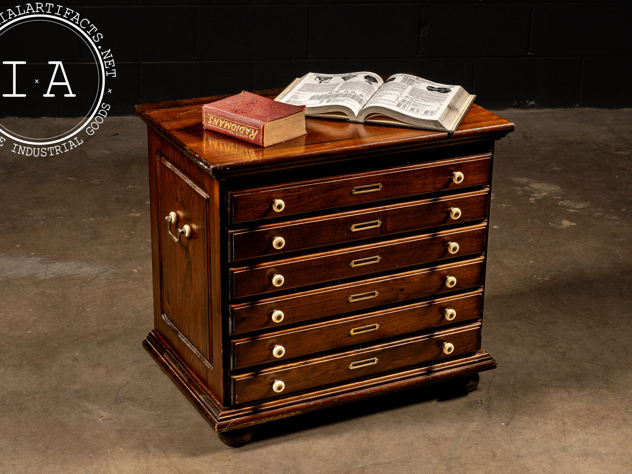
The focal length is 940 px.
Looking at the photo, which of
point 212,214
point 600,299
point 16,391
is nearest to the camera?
point 212,214

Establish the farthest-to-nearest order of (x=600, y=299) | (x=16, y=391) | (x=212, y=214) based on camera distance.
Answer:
(x=600, y=299) → (x=16, y=391) → (x=212, y=214)

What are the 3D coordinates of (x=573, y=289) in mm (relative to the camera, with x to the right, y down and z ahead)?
(1073, 220, 3916)

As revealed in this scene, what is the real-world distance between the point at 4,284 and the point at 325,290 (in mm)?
1687

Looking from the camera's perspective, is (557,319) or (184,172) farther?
(557,319)

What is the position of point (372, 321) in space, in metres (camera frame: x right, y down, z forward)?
(0.17, 0.26, 2.91)

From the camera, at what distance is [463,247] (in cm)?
297

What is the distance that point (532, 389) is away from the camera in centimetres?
323

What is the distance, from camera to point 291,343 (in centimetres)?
281

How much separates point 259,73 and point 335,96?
3262mm

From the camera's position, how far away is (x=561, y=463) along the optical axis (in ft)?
9.29

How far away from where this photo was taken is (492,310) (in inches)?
148

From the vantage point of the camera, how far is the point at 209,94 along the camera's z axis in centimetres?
601

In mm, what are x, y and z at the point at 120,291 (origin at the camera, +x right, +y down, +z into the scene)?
(-799, 224, 3840)

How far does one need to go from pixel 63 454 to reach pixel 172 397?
1.47 ft

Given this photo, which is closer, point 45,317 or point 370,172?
point 370,172

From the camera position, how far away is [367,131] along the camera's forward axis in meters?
2.76

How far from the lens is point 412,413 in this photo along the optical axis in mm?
3072

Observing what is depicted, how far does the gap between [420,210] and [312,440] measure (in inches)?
31.1

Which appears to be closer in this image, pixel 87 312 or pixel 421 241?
pixel 421 241

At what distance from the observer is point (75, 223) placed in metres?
4.47

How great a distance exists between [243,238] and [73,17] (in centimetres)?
374

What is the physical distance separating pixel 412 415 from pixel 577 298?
1134mm
